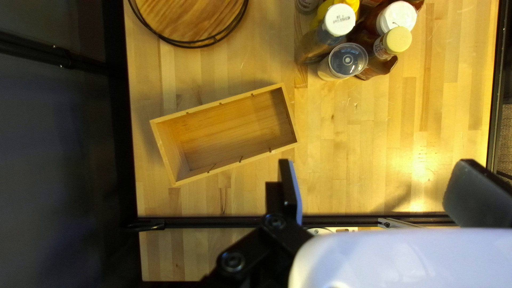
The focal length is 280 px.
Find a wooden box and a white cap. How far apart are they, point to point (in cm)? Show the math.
Wooden box: at (224, 133), depth: about 60.2 cm
White cap: at (340, 15), depth: about 37.5 cm
Difference across the image: about 23.0 cm
Depth difference = 60.2 - 37.5 = 22.7 cm
Straight-line distance = sqrt(difference across the image^2 + depth difference^2) = sqrt(23.0^2 + 22.7^2) = 32.3 cm
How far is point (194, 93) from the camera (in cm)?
60.2
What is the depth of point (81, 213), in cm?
65.9
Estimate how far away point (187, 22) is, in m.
0.560
